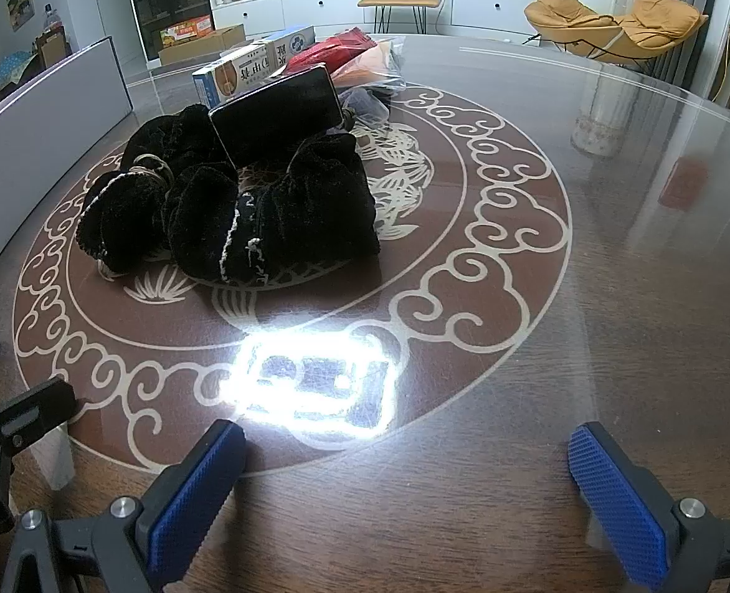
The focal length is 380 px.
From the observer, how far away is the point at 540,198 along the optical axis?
19.5 cm

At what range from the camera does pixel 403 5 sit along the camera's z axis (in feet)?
6.295

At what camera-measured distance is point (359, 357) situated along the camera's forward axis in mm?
143

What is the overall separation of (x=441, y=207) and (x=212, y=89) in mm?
245

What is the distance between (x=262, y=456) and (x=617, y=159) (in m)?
0.286

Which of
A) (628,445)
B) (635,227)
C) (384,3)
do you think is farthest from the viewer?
(384,3)

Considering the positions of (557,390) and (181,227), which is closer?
(557,390)

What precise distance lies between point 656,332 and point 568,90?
293 millimetres

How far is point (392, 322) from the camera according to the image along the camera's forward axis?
0.496 feet

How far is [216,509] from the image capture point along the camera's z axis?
90 mm

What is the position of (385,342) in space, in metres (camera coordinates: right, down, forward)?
(0.008, 0.017, 0.146)

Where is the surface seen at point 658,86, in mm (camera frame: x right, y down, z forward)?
(395, -301, 356)

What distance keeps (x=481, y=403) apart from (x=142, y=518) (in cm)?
11.1

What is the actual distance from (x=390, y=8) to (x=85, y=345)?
110.71 inches

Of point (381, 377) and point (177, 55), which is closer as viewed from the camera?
point (381, 377)

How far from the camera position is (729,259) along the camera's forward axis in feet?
0.513

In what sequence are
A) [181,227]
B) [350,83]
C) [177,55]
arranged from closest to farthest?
[181,227]
[350,83]
[177,55]

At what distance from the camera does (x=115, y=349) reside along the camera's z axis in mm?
154

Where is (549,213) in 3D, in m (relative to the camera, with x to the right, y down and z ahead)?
(0.098, -0.045, 0.186)

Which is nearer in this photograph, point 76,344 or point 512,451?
point 512,451

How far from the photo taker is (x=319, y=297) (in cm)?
16.3

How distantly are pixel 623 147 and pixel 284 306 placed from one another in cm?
27.3

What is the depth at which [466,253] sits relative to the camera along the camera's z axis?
0.562ft
